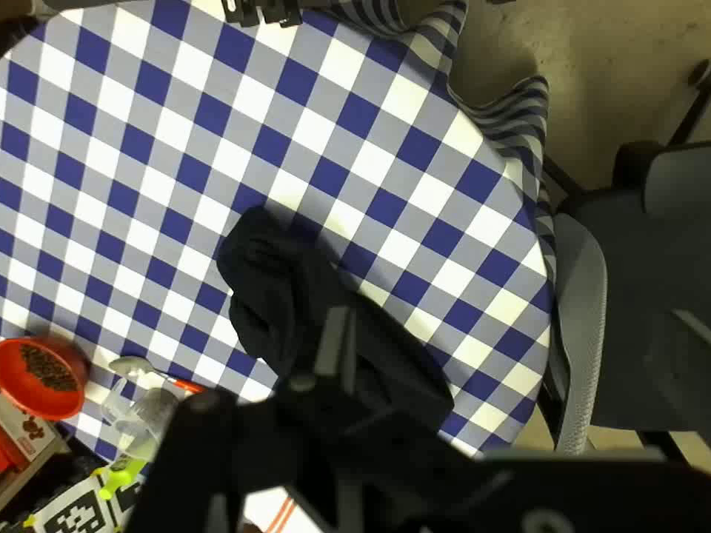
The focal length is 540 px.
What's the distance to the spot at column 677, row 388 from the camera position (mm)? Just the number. 140
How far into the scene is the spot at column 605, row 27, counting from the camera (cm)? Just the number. 126.7
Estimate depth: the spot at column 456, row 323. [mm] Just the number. 725
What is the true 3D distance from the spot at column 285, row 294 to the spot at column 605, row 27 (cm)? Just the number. 109.6
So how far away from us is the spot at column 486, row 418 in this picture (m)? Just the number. 0.791
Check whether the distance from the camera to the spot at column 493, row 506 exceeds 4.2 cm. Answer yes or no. yes
